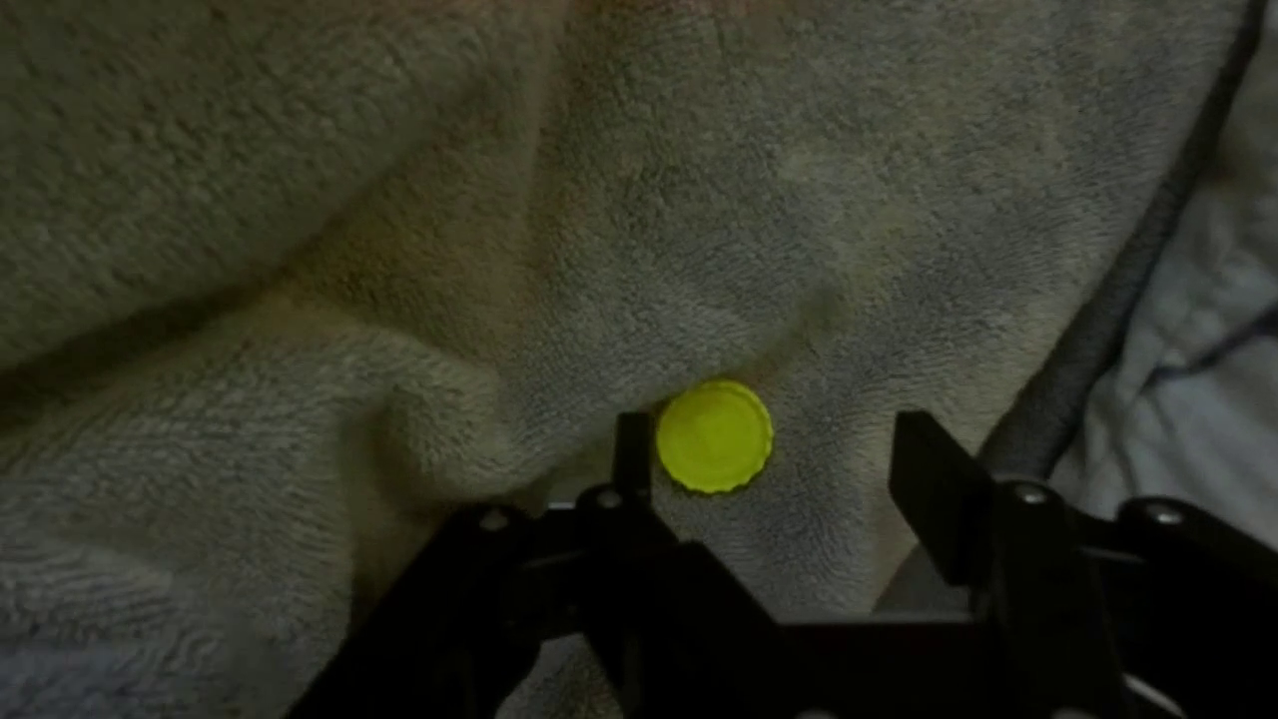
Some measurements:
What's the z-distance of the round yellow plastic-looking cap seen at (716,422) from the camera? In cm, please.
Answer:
18.9cm
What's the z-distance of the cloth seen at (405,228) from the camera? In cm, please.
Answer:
14.2cm
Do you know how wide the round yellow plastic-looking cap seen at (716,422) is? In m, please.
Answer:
0.030m
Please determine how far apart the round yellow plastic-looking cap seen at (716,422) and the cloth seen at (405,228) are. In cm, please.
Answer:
9.0cm
